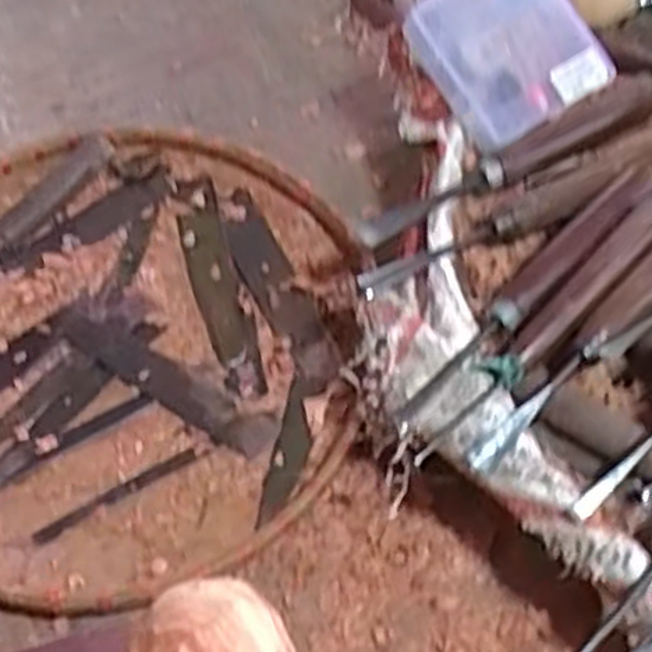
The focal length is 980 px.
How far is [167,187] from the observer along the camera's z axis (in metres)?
0.621

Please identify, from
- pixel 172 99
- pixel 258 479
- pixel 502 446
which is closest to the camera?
pixel 502 446

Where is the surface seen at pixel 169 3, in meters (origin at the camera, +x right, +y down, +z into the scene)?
(-0.117, -0.240, 0.740)

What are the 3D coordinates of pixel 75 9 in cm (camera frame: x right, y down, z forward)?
(-18.8, -23.8, 74.6)

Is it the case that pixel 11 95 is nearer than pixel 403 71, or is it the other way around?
pixel 403 71

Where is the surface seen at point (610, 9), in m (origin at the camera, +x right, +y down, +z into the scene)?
(0.162, -0.180, 0.568)

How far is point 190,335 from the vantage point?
1.827 ft

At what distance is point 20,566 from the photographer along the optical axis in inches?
18.87

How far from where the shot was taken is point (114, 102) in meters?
0.680

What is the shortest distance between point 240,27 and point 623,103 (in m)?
0.303

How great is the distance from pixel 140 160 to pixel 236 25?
154 millimetres

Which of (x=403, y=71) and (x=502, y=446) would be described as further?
(x=403, y=71)

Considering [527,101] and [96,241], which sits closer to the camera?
[527,101]

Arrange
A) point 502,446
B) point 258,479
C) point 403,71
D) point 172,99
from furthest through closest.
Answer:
point 172,99 > point 403,71 > point 258,479 > point 502,446

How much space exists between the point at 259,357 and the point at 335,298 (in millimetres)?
55

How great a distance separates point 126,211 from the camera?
0.612 meters

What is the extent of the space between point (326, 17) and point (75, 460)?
0.373 metres

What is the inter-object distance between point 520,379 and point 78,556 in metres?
0.233

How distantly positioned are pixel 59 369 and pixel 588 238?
0.292m

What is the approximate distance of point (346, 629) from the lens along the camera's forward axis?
17.88 inches

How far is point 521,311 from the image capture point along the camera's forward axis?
0.458 metres

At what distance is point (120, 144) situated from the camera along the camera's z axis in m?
0.633

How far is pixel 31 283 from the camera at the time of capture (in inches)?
22.70
